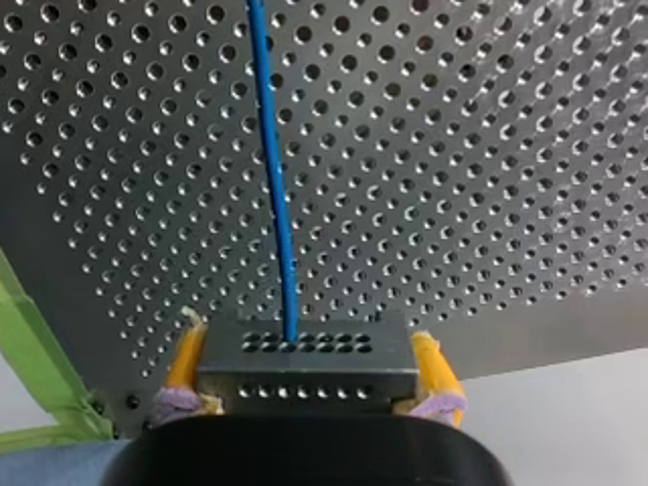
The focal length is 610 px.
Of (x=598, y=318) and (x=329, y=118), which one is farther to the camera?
(x=598, y=318)

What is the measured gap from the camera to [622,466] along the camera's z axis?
545mm

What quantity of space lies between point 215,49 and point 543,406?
369 mm

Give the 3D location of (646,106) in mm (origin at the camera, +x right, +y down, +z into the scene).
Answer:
(179, -76, 350)

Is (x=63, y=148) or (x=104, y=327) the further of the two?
(x=104, y=327)

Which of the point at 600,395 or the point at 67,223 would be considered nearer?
the point at 67,223

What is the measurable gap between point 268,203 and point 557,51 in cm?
17.9

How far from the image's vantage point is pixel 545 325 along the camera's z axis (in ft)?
1.445

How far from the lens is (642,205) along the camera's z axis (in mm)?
387

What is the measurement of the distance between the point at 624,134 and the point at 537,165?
0.162 ft

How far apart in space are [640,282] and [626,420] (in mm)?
148

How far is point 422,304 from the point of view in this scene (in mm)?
423

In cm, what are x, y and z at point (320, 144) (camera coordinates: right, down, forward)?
(-0.2, -5.6, 35.2)

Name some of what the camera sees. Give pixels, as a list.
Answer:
- connector [304,367]

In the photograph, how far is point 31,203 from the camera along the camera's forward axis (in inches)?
14.26

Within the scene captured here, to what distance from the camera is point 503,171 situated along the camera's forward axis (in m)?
0.368

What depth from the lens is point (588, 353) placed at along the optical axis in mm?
458

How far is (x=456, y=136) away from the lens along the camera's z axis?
13.91 inches
